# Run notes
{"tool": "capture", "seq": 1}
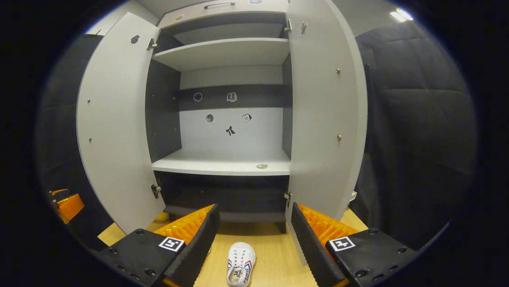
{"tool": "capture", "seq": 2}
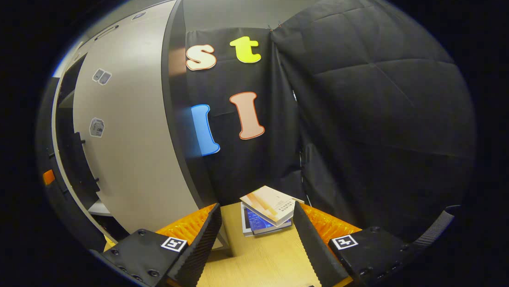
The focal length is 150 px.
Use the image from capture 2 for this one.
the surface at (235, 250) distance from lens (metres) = 0.441
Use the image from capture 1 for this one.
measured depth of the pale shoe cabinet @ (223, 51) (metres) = 0.426
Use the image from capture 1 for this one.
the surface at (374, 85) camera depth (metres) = 0.641
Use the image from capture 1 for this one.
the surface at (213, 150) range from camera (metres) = 0.662
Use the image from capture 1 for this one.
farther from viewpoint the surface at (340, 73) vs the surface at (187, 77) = surface at (187, 77)
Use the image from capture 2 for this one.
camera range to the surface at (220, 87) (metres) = 0.774
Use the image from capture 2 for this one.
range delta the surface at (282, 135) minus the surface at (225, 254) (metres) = 0.521
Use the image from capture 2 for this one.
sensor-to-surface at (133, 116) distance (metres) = 0.209
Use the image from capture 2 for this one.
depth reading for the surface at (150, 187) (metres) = 0.243
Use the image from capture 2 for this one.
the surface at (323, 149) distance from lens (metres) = 0.790
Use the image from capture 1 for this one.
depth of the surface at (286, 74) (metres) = 0.514
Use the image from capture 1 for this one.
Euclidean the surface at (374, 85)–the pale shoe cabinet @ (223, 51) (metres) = 0.910
